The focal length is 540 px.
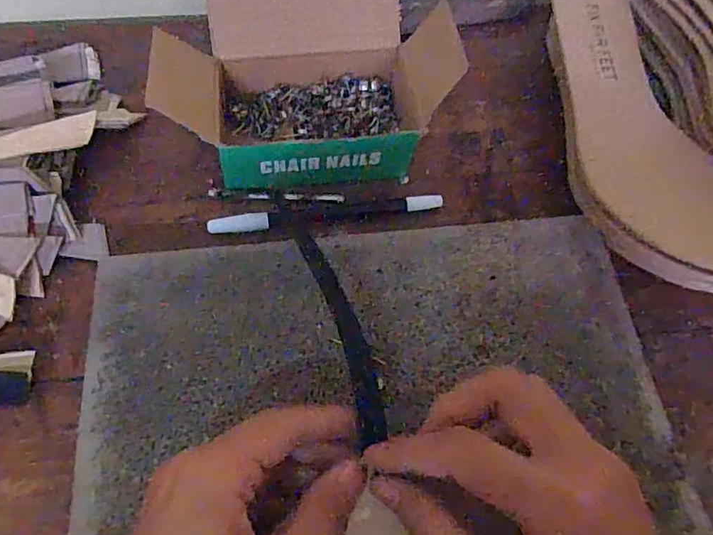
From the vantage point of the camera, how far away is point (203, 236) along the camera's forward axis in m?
0.32

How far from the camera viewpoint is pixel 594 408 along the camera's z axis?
0.940ft

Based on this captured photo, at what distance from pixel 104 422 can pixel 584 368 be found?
247 mm

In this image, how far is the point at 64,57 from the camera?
356mm

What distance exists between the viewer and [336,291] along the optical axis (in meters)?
0.30

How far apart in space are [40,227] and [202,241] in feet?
0.30

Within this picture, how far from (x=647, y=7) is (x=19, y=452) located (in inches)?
18.69

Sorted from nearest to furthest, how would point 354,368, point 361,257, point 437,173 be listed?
point 354,368 < point 361,257 < point 437,173

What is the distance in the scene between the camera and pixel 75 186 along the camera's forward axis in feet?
1.01

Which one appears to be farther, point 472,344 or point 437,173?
point 437,173

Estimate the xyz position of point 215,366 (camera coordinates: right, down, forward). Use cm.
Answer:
(-7.4, 5.1, 27.8)

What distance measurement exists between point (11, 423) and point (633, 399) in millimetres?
320

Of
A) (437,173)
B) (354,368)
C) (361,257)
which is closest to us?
(354,368)

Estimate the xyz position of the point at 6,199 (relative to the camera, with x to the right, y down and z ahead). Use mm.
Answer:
(-199, -38, 289)

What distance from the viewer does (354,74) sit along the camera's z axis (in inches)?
13.88

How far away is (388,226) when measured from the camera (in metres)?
0.33

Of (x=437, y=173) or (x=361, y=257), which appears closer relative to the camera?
(x=361, y=257)

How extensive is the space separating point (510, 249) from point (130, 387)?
0.735 ft

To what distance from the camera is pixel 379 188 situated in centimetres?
33.9

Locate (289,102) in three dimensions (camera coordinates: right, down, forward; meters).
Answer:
(-0.045, -0.110, 0.350)

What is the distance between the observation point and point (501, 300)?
30.9 cm

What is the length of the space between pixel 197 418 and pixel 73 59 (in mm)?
269

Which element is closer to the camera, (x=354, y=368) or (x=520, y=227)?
(x=354, y=368)
